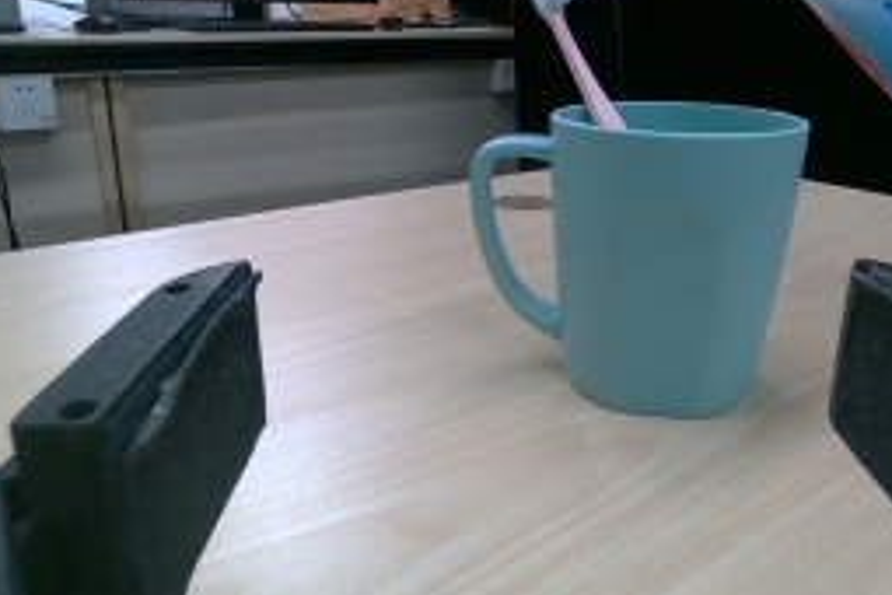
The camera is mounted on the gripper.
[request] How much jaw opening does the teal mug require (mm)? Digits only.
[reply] 108
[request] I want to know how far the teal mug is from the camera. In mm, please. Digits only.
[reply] 232
